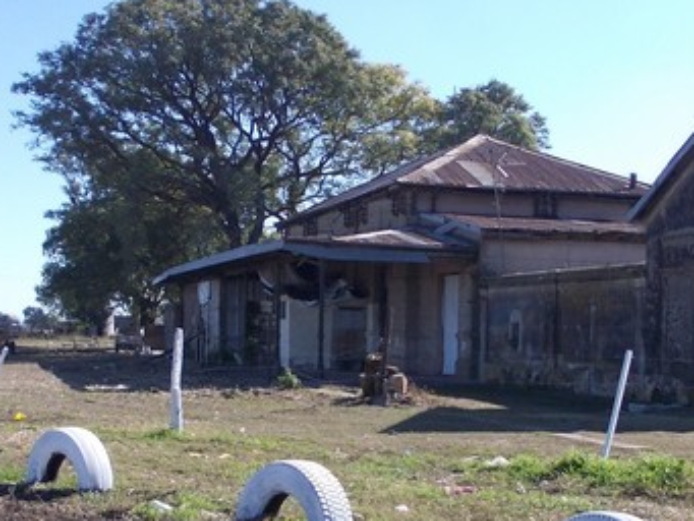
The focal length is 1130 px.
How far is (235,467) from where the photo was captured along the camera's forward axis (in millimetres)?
11198

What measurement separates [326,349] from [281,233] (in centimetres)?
1687

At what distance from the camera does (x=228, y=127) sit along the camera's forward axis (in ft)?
151

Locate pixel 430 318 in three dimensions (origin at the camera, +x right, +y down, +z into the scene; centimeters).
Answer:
(219, 153, 2973)

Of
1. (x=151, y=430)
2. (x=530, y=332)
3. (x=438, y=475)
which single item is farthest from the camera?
(x=530, y=332)

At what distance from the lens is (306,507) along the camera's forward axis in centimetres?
751

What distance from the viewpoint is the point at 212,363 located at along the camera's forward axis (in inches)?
1353

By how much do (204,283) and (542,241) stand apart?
13.5 m

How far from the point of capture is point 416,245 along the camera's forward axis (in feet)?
88.7

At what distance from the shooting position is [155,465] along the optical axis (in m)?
11.2

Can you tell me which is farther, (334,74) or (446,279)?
(334,74)

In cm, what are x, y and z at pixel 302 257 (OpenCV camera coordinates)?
(-110, -6, 2789)

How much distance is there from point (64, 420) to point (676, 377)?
1116cm

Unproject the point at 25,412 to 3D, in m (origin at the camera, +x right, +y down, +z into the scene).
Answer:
(-5.00, 2.35, 17.39)

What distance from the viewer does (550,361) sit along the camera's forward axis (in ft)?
81.0

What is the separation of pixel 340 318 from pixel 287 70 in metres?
16.3

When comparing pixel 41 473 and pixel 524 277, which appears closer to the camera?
pixel 41 473

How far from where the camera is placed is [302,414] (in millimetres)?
18852

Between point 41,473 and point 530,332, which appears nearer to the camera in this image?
point 41,473

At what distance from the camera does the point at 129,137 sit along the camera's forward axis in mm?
45461

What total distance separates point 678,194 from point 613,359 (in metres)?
3.54

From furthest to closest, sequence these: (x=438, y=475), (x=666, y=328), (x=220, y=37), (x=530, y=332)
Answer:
(x=220, y=37), (x=530, y=332), (x=666, y=328), (x=438, y=475)

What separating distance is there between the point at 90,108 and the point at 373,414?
2927 cm
